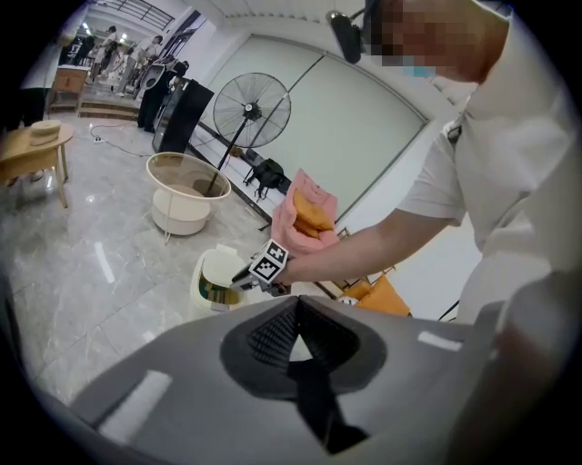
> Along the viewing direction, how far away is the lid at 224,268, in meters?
0.546
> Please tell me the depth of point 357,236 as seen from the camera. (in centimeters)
31.5
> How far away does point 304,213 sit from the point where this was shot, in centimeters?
117.8
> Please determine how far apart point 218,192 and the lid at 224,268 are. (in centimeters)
76.9
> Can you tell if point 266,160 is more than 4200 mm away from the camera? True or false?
false
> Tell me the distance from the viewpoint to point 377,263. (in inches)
11.4
